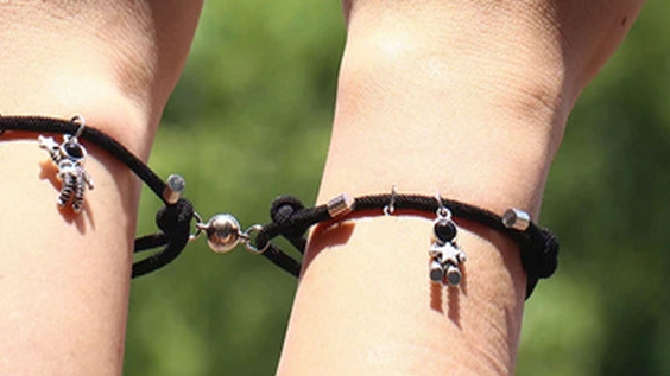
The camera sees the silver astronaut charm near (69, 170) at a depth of 45.3 cm.
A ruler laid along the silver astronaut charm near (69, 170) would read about 1.7 cm.
